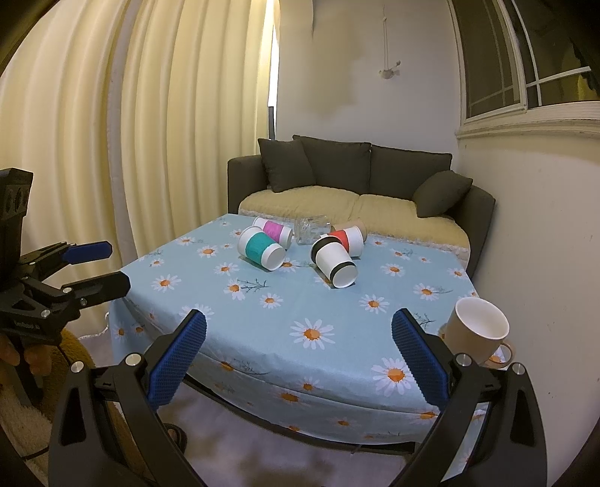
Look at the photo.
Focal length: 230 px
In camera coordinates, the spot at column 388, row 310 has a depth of 36 centimeters.
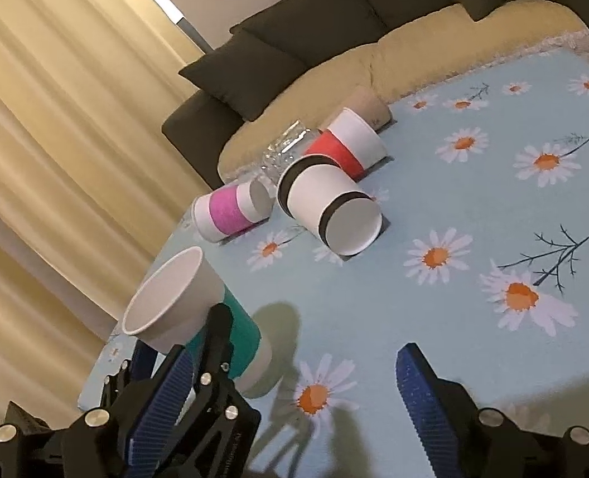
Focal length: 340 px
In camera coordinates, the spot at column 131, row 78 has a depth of 117 centimeters.
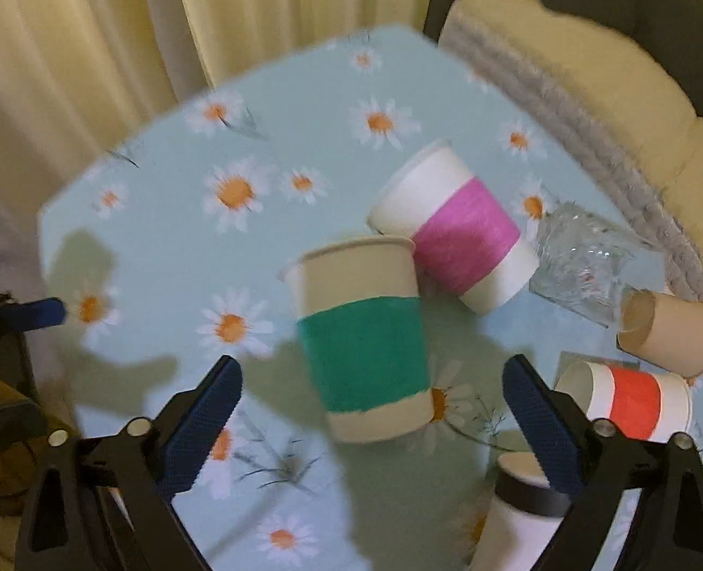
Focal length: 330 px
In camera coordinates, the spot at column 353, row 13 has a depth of 66 centimeters.
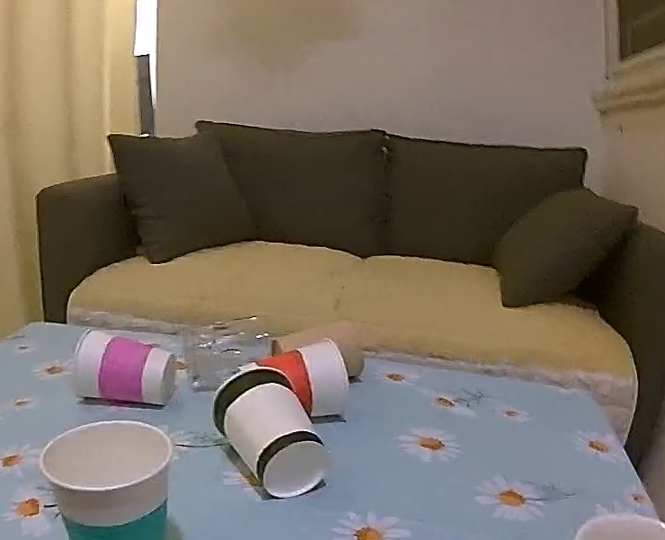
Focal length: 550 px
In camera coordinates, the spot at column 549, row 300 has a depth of 107 centimeters.
